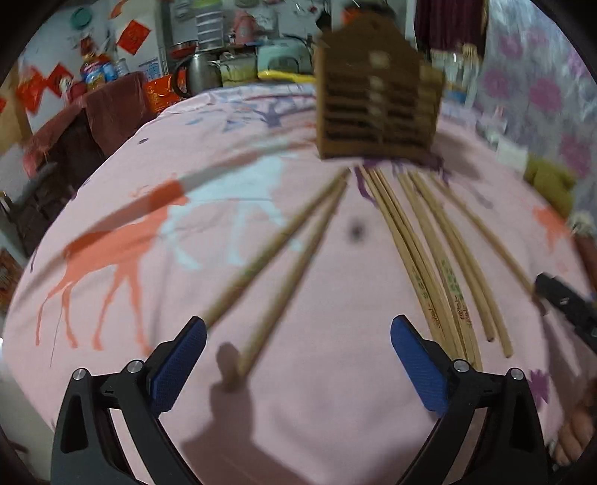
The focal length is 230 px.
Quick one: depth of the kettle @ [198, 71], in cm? The depth is 64.6 centimeters.
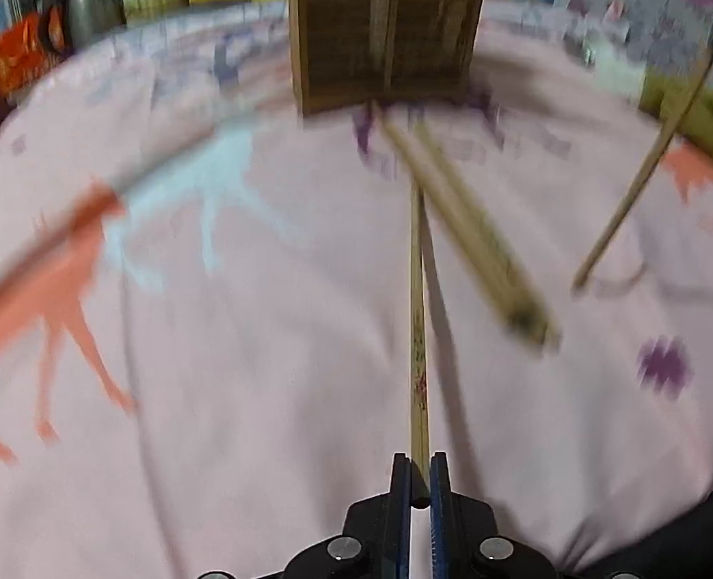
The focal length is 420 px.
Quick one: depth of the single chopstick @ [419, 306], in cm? The depth is 20.8 centimeters.
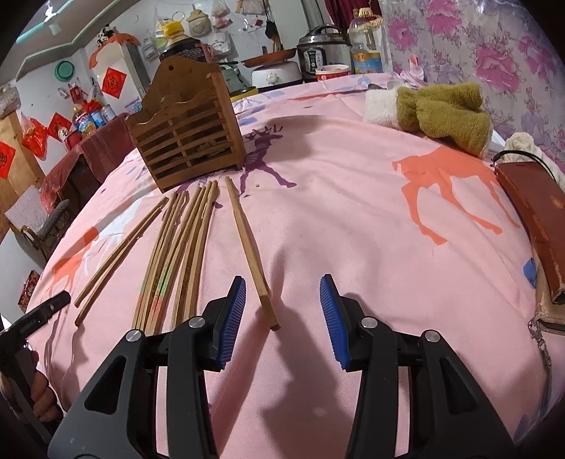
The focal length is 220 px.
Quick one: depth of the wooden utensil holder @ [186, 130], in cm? The depth is 24.9 centimeters.
